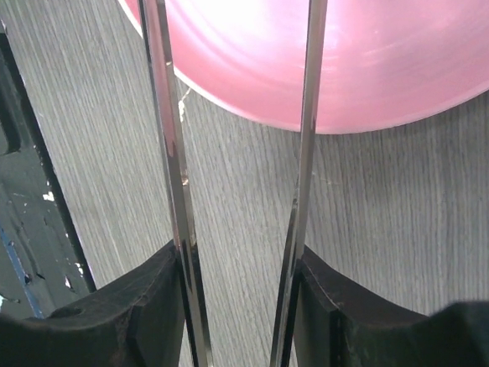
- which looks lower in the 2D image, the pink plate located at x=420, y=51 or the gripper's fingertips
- the gripper's fingertips
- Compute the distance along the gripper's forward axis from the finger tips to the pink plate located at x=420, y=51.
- about 5.5 centimeters
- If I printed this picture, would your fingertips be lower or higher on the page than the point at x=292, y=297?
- higher
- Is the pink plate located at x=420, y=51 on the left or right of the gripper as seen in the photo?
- right
